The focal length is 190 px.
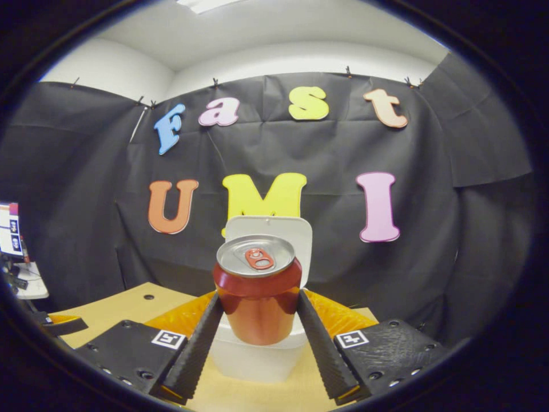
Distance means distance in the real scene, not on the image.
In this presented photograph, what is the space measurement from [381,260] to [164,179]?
1.083 m

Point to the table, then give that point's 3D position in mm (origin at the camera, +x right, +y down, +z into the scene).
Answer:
(122, 309), at (-639, 497, 447)

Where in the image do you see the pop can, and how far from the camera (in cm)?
[258, 289], 9.6 cm

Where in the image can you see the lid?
(270, 240)

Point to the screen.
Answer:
[8, 228]

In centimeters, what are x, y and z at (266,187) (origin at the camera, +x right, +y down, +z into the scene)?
(-3.2, -8.1, 72.0)

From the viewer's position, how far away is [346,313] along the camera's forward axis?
9.0cm

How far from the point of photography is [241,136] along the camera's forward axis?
769mm

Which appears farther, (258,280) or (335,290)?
(335,290)

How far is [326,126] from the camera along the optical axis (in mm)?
705

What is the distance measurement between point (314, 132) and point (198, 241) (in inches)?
29.16

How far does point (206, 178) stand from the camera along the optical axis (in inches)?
30.98

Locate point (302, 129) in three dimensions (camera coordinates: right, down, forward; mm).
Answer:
(124, -373, 724)

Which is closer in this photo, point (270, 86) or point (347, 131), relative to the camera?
point (347, 131)

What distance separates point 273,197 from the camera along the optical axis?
0.711 meters

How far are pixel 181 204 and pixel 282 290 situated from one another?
0.820m

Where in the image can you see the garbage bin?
[259, 357]

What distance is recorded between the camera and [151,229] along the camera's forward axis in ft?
2.616

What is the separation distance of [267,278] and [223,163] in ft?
2.471

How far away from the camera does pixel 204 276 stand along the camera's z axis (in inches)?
29.00

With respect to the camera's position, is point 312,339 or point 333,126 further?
point 333,126

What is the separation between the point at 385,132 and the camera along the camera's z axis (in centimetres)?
62.5
